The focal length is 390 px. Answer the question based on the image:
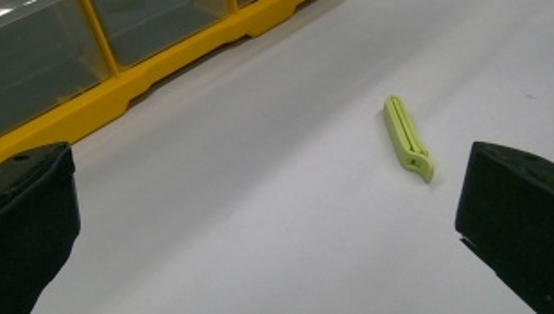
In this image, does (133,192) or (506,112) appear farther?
(506,112)

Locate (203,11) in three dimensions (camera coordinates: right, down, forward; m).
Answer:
(-0.062, -0.121, 0.319)

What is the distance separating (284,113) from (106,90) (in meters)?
0.131

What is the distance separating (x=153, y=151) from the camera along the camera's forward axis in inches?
10.08

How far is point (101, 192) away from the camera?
0.759ft

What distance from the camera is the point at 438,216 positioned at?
20.1 centimetres

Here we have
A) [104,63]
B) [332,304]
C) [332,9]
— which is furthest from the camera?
[332,9]

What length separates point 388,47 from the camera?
1.058 ft

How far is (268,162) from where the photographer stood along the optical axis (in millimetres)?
239

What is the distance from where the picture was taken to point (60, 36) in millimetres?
244

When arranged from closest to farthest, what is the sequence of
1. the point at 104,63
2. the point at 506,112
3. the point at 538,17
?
the point at 506,112
the point at 104,63
the point at 538,17

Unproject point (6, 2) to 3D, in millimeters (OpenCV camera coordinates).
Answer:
(-155, -89, 207)

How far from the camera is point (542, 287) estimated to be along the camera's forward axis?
7.5cm

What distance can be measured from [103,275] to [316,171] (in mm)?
128

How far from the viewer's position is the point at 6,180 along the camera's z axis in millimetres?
69

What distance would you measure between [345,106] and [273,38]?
0.121 meters

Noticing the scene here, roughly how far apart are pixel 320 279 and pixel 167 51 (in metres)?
0.217

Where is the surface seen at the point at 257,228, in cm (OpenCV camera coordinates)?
(-1.1, 3.7, 20.3)

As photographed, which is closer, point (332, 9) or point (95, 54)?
point (95, 54)

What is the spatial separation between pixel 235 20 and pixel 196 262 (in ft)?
0.738

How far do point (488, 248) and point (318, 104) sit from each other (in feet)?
0.654

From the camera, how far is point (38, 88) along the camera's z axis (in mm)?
249

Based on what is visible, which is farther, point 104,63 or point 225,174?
point 104,63
